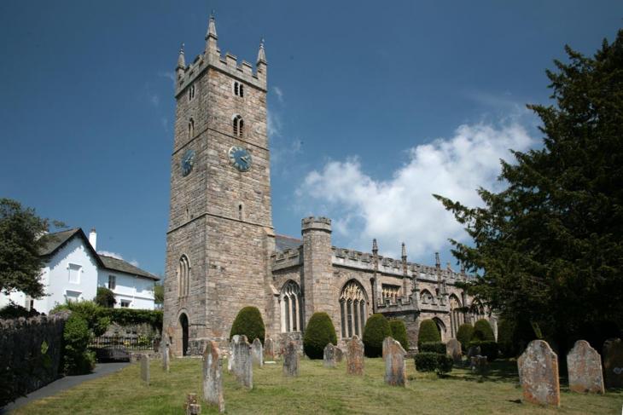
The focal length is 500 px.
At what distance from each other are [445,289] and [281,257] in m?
12.8

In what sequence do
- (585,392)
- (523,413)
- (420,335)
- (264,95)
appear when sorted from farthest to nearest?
(264,95) → (420,335) → (585,392) → (523,413)

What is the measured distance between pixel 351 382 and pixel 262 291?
15983mm

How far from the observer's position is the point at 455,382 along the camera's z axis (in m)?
14.4

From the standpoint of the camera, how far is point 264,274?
1174 inches

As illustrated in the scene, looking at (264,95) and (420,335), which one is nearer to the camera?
(420,335)

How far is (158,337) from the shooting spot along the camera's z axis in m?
33.0

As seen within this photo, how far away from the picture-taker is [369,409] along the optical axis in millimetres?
9781

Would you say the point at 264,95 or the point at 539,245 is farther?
the point at 264,95

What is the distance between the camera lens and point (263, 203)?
3136cm

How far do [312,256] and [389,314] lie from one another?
627cm

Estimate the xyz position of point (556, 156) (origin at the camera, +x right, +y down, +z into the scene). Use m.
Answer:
(8.10, -1.69, 16.59)

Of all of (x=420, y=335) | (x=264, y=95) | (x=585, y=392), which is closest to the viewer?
(x=585, y=392)

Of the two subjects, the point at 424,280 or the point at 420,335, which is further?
the point at 424,280

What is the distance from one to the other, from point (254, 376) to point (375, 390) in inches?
199

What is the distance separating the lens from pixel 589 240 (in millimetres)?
13758

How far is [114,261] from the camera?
146 ft

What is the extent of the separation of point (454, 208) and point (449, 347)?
8060 millimetres

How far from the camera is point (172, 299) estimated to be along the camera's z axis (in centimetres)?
2938

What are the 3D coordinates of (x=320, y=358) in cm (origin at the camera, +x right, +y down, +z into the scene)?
(45, 753, 2505)

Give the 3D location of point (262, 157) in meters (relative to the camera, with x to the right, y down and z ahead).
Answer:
(-3.17, -3.25, 32.47)

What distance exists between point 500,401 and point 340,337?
17.7m

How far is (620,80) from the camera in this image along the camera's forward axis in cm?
1684
